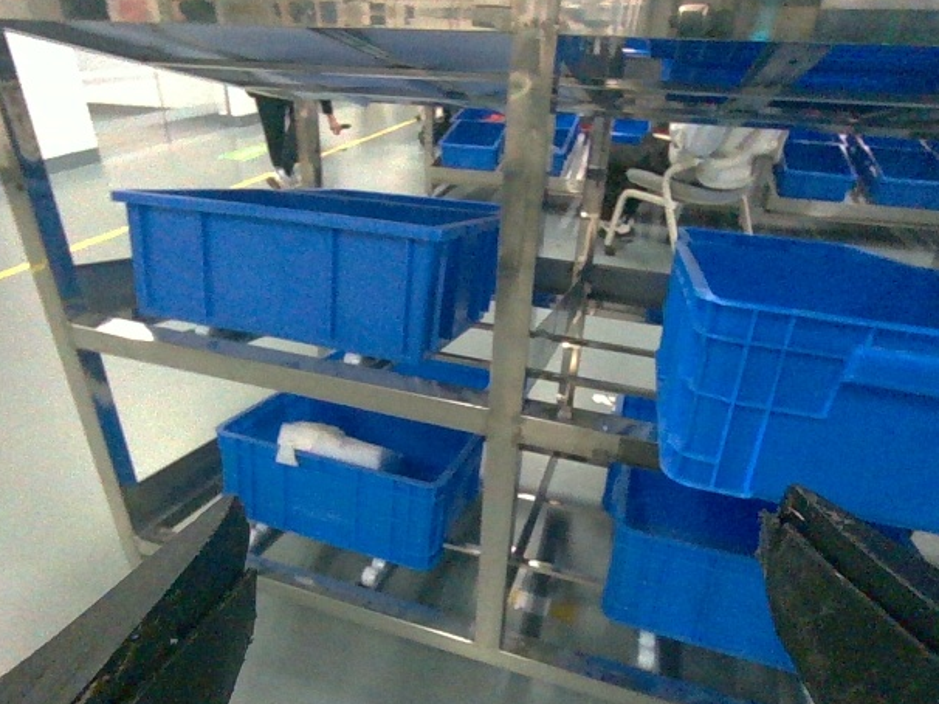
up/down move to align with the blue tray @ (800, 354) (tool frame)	15.4 cm down.
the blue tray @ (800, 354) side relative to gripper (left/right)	Right.
